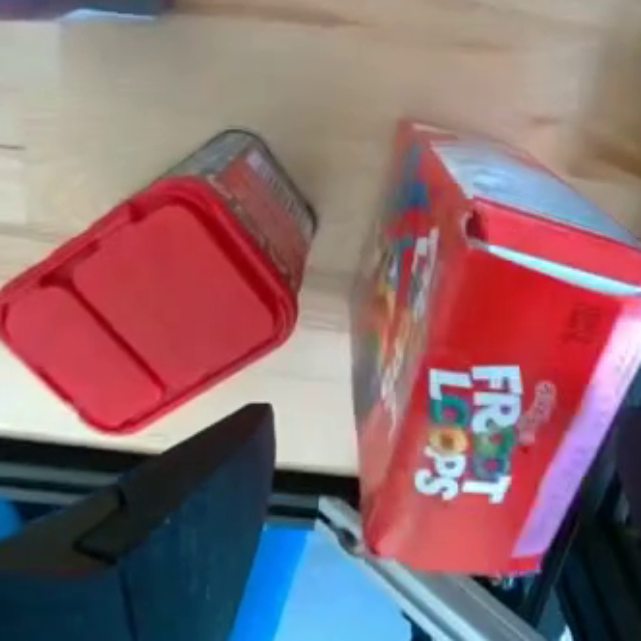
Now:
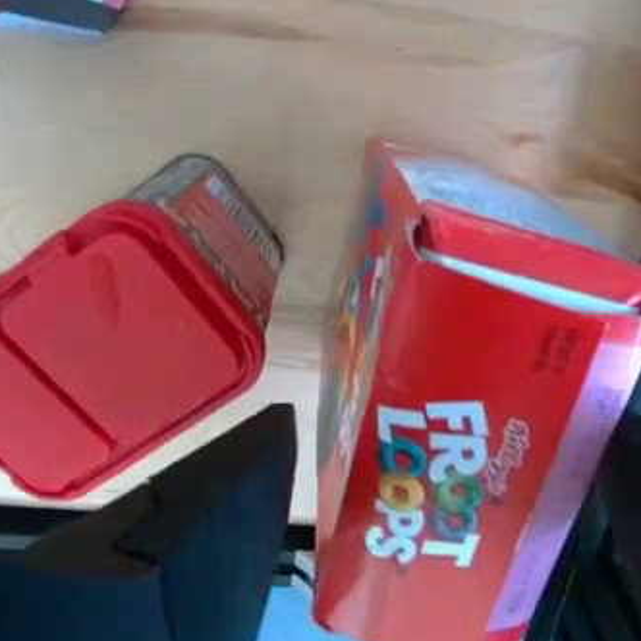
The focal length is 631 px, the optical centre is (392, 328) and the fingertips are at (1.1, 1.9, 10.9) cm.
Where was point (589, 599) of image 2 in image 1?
[591, 555]
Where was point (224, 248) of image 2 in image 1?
[264, 218]
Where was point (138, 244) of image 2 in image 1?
[190, 215]
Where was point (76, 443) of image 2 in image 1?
[133, 386]
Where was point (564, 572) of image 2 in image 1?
[574, 515]
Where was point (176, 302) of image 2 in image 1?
[222, 267]
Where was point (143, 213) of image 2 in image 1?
[196, 188]
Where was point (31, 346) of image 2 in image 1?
[99, 301]
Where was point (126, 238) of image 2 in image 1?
[181, 210]
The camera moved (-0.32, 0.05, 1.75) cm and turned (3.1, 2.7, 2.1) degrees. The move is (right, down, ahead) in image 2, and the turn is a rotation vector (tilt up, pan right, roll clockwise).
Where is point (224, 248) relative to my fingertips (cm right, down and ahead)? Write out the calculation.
In image 1: (264, 218)
Lens distortion: small, but the shift is too small to rely on once the turn is undone
Depth ≈ 14.2 cm
Right of the camera = (x − centre x) × depth / focal length = (224 − 392) × 14.2 / 631 = -3.8 cm
Down from the camera = (y − centre y) × depth / focal length = (248 − 328) × 14.2 / 631 = -1.8 cm
Offset = (right, down, depth) − fingertips = (-3.8, -1.8, 14.2) − (1.1, 1.9, 10.9) = (-4.9, -3.7, 3.3) cm
Between the fingers? no
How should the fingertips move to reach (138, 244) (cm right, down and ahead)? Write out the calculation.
In image 1: (190, 215)
Lens distortion: small
With the camera's turn undone = (190, 215) rotated by (-3.1, -2.7, -2.1) degrees = (155, 256)
Parallax in x = 155 − 138 = 17 px
Pixels from centre = 155 − 392 = -237 px
Depth = (focal length × move right − pixels from centre × move ahead) / parallax = (631 × (-0.32) − (-237) × 1.75) / 17 = (-201.92 − (-414.75)) / 17 = 212.83 / 17 = 12.5 cm
Right of the camera = (x − centre x) × depth / focal length = (138 − 392) × 12.5 / 631 = -5.0 cm
Down from the camera = (y − centre y) × depth / focal length = (244 − 328) × 12.5 / 631 = -1.7 cm
Offset = (right, down, depth) − fingertips = (-5.0, -1.7, 12.5) − (1.1, 1.9, 10.9) = (-6.1, -3.6, 1.6) cm
Between the fingers? no
